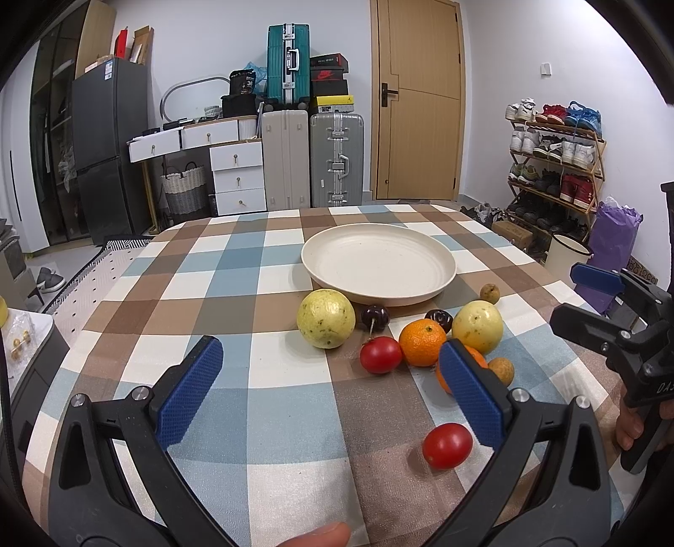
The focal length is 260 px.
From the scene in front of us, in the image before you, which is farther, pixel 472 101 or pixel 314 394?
pixel 472 101

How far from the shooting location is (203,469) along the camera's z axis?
11.4cm

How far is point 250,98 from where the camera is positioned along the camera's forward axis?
137.4 centimetres

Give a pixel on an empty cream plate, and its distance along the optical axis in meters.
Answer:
(379, 261), 0.352 meters

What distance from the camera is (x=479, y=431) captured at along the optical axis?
62 millimetres

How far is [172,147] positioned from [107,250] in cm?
92.0

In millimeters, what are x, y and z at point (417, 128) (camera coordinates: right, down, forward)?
(777, -1196, 1986)

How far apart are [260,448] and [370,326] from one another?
0.143 meters

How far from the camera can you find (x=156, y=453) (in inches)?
1.50

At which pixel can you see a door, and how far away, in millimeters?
[421, 100], 1853 millimeters

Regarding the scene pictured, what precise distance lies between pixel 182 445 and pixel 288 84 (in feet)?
5.707

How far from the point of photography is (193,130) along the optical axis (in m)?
1.322

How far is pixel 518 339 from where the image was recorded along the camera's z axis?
8.29 inches

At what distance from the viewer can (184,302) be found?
0.273 metres

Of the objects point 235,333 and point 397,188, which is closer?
point 235,333

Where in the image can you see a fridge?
(110, 147)

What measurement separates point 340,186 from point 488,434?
1.686m

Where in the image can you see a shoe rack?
(555, 168)

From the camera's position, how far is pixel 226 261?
1.185 feet

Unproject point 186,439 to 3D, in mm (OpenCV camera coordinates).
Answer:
(-102, 125, 132)
